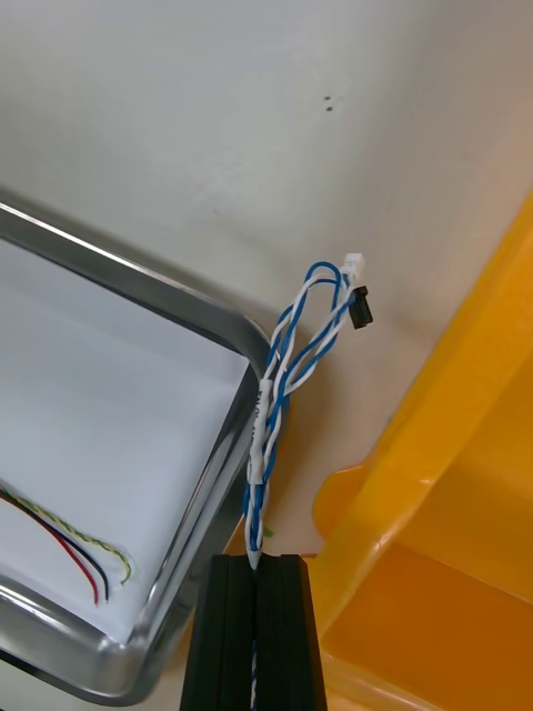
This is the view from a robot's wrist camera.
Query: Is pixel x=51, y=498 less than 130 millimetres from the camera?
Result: no
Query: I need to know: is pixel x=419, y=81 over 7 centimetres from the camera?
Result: yes
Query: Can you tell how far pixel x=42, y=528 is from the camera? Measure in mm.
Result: Roughly 250 millimetres.
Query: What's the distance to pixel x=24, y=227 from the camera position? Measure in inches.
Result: It's roughly 6.2 inches from the lens.
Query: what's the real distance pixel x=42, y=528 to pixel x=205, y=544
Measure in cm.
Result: Roughly 11.6 centimetres.
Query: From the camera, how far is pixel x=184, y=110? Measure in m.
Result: Looks like 0.161 metres.
